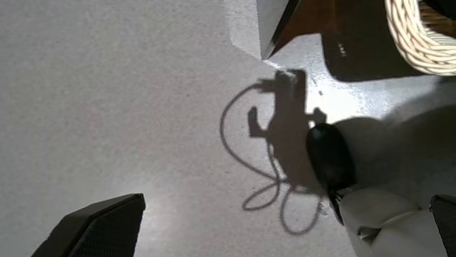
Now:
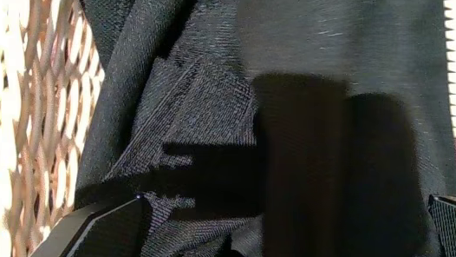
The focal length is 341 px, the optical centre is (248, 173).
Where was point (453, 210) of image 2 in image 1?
on the gripper
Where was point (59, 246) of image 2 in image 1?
on the gripper
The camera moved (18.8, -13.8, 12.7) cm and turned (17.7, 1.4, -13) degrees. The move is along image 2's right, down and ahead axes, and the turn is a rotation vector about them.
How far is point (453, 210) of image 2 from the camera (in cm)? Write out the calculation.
Match in image 1: it moves with the camera, so can't triangulate
Depth: about 9.3 cm
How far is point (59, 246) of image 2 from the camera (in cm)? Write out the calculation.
Match in image 1: it moves with the camera, so can't triangulate
Depth: about 7.3 cm
